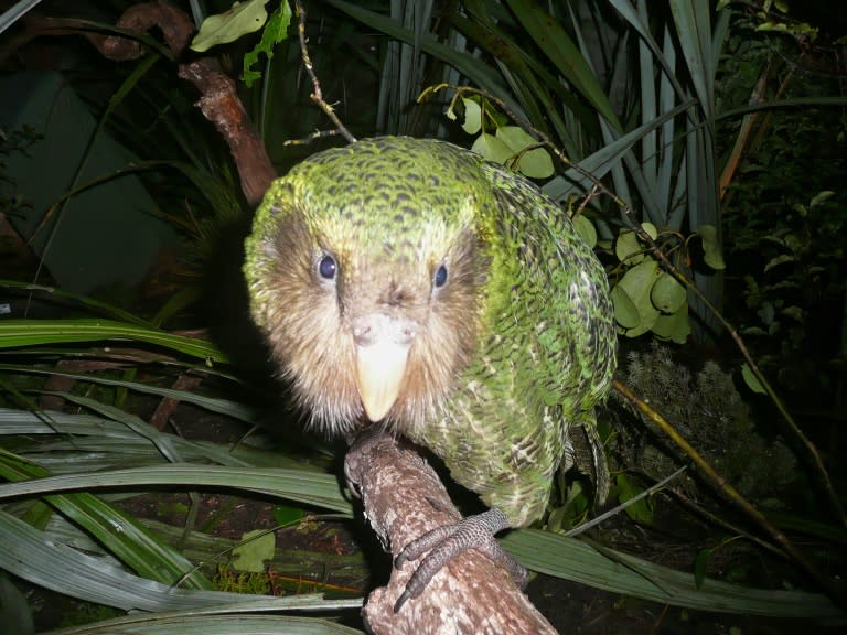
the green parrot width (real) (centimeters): 23.0
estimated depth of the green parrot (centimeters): 42.9
